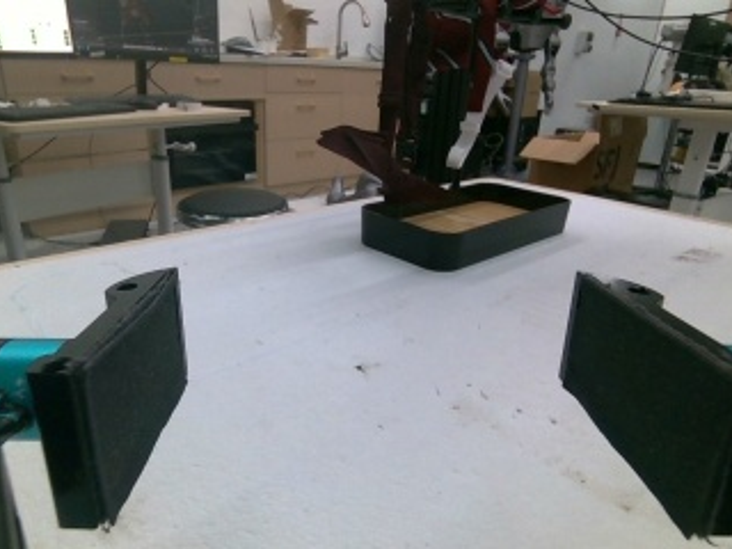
depth difference (the point at (67, 81) farther than the point at (632, 245)):
1621 millimetres
distance camera to the point at (72, 428):
64 millimetres
depth reading for the point at (170, 282):
96 millimetres
camera-nearest of the point at (561, 78) and the point at (538, 458):
the point at (538, 458)
the point at (170, 282) to the point at (632, 245) dist:
465 millimetres
